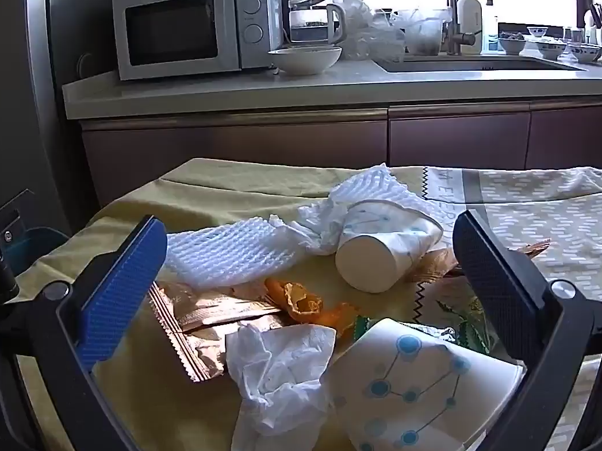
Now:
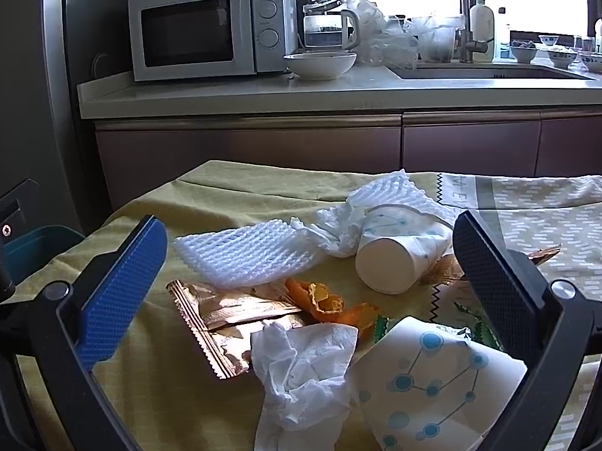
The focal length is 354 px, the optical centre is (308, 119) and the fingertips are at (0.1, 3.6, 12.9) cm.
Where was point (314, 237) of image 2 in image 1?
[294, 235]
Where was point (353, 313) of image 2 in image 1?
[333, 313]
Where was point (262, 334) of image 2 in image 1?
[237, 336]
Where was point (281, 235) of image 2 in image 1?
[261, 233]
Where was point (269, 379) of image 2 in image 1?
[244, 382]
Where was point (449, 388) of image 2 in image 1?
[428, 394]
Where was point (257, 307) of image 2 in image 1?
[234, 308]
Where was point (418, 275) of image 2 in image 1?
[400, 273]
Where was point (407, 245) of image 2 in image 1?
[388, 242]
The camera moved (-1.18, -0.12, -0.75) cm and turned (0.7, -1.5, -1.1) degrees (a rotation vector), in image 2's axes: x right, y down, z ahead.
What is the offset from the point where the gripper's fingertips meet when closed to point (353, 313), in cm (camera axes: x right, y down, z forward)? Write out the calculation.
Same point in image 1: (333, 313)
Lens distortion: too large to triangulate
Depth ≈ 21.4 cm
Right of the camera ≈ 3.1 cm
Down from the camera ≈ 13.3 cm
Offset = (right, down, depth) - fingertips = (3.1, 13.3, 21.4) - (0.1, 3.6, 12.9) = (3.0, 9.7, 8.5) cm
Between the fingers? no
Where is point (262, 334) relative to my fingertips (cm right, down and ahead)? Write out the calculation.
Same point in image 1: (237, 336)
Lens distortion: too large to triangulate
Depth ≈ 17.9 cm
Right of the camera ≈ -2.7 cm
Down from the camera ≈ 12.7 cm
Offset = (right, down, depth) - fingertips = (-2.7, 12.7, 17.9) - (0.1, 3.6, 12.9) = (-2.8, 9.1, 5.0) cm
Between the fingers? no
